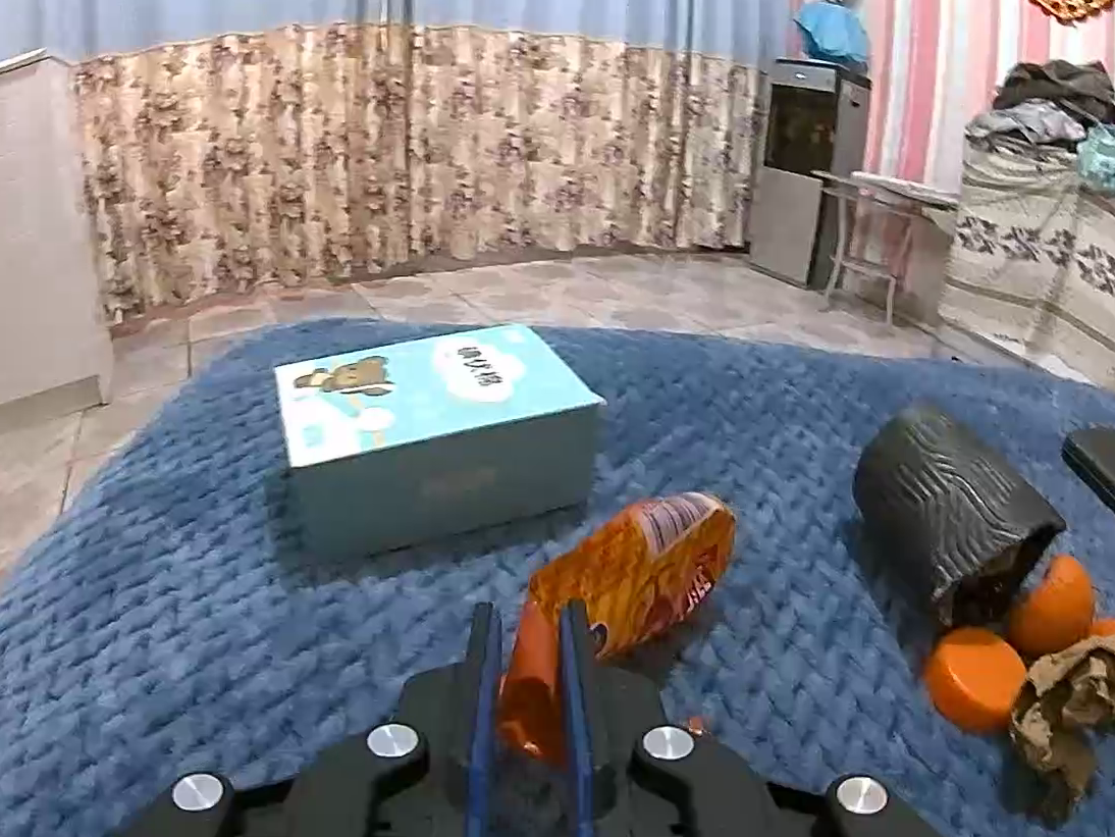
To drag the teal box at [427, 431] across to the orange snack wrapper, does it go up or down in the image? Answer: down
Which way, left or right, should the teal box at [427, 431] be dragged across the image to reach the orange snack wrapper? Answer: right
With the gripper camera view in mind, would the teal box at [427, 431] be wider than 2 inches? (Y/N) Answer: Y
